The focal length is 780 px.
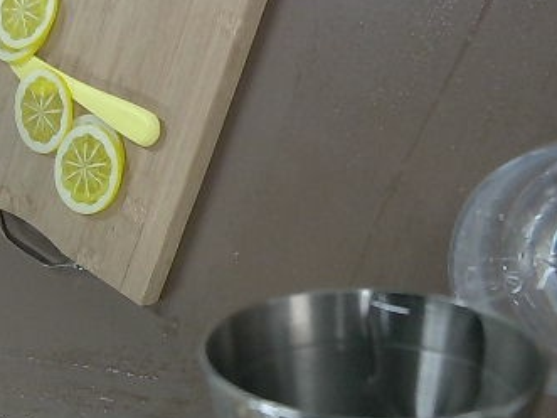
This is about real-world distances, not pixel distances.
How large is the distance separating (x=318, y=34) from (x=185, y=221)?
0.145 m

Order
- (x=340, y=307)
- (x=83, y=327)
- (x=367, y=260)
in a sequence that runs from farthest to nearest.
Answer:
(x=83, y=327) > (x=367, y=260) > (x=340, y=307)

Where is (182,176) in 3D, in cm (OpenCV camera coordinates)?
(-5.9, -2.0, 48.5)

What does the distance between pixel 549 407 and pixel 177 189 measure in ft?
0.809

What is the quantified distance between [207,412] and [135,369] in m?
0.063

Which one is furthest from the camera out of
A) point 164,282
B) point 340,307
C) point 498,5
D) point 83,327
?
point 83,327

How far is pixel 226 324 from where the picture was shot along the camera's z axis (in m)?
0.194

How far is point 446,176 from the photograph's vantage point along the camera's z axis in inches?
16.23

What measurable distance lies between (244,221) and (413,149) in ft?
0.384

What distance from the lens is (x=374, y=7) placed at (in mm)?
435

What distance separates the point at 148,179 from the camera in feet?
1.636

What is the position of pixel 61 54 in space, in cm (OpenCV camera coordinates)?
(-15.0, -10.6, 54.1)

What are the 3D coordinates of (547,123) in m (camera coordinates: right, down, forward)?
(0.133, -0.042, 0.385)

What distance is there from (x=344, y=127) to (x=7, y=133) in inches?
10.41

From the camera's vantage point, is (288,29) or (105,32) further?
(105,32)

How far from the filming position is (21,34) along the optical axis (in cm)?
54.7

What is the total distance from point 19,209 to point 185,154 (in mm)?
153

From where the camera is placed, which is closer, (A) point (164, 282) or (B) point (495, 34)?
(B) point (495, 34)

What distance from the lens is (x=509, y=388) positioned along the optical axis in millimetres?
182

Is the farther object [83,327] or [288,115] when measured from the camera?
[83,327]

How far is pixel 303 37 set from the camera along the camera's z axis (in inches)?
18.06

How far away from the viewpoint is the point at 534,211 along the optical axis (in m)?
0.226

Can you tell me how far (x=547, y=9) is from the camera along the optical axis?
0.385 metres
